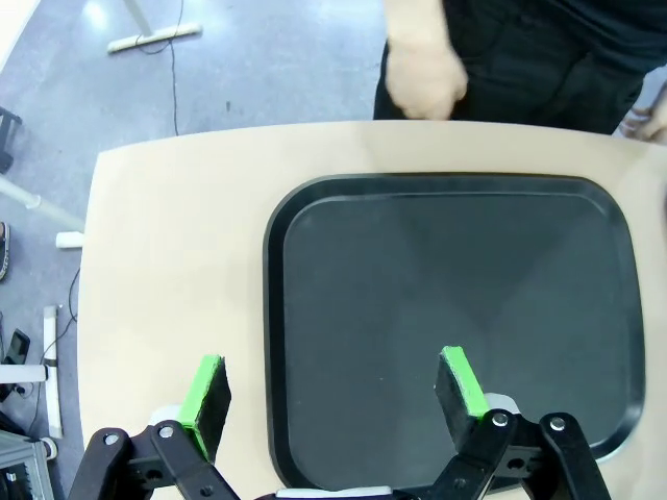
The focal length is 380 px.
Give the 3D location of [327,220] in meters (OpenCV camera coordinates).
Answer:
(-0.004, -0.029, 0.304)

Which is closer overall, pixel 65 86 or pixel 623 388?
pixel 623 388

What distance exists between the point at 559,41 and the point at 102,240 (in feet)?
1.634

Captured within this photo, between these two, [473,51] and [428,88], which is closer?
[428,88]

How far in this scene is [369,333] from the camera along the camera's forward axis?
28.4cm

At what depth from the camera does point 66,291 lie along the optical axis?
3.858ft

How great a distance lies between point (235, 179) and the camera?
0.317m

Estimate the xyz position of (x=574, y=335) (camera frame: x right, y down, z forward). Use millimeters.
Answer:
(213, 70, 280)

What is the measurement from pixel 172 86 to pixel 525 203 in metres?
1.521

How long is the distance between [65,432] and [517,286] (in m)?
1.535

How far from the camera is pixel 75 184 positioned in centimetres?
130.1

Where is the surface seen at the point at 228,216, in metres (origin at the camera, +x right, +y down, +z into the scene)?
(-0.088, -0.034, 0.310)

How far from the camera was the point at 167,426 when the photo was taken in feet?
0.298

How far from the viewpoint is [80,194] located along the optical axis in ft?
4.228

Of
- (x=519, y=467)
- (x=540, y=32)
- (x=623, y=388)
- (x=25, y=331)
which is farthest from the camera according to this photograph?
(x=25, y=331)

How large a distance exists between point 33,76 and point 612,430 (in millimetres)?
2609

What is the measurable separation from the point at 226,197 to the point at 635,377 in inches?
16.48

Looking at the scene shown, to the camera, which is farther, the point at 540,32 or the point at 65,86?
the point at 65,86

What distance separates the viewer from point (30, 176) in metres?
1.327

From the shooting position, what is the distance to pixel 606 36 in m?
0.257

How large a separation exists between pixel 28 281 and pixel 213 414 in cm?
161.4

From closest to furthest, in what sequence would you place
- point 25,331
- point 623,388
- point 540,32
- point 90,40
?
point 623,388
point 540,32
point 25,331
point 90,40

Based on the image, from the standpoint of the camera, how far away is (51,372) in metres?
1.078
